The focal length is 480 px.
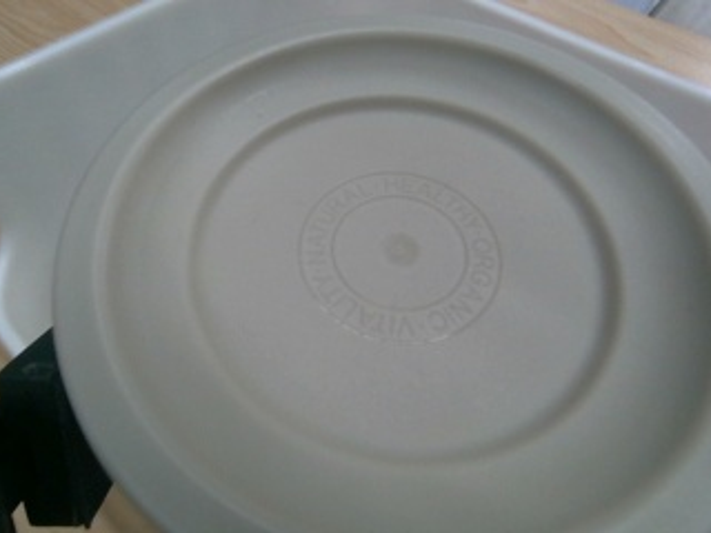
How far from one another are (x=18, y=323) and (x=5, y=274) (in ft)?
0.045

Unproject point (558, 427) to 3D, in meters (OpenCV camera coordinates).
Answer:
(0.027, 0.021, 0.066)

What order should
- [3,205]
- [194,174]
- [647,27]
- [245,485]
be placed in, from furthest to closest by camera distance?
1. [647,27]
2. [3,205]
3. [194,174]
4. [245,485]

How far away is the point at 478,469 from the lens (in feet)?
0.204

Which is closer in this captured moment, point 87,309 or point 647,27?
point 87,309

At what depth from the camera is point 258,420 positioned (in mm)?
63

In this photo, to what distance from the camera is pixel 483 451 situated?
0.064m

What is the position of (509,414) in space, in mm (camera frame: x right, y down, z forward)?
(21, 20, 67)

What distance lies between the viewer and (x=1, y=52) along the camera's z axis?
25.3 cm

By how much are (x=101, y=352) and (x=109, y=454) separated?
13 mm

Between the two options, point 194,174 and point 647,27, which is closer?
point 194,174

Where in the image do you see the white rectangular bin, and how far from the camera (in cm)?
(3,156), 11.1 cm

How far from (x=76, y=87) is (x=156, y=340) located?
89 mm

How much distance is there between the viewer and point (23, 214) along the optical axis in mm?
121

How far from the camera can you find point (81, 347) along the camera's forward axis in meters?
0.062

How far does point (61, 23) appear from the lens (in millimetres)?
272

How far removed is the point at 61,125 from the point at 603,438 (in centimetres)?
13.5

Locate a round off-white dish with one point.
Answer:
[401,256]

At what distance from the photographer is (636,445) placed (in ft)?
0.208
